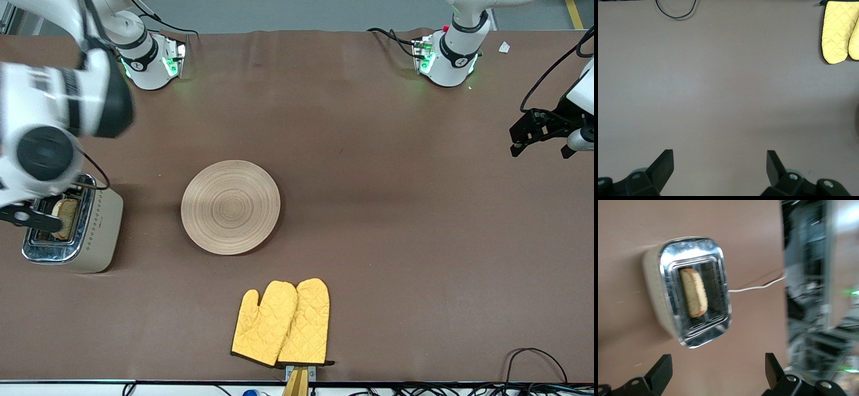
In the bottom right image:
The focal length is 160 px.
Q1. what is distance between the bread at pixel 694,298 and the spot at pixel 705,367
In millimeters, please.
A1. 403 mm

Q2. How much distance separates the camera from the bread at pixel 694,298 (millimeters)?
A2. 321 mm

Q3. What depth does the camera see the spot at pixel 762,275 at (millimeters)?
A3. 724 mm

Q4. camera to the spot at pixel 646,285 distance pls
In millimeters, please.
A4. 441 mm

Q5. Is the distance from the camera to the spot at pixel 661,305 greater than the distance to the spot at pixel 705,367?
A5. No

Q6. Give me the depth of the spot at pixel 703,245. In millimeters, please.
A6. 337 mm

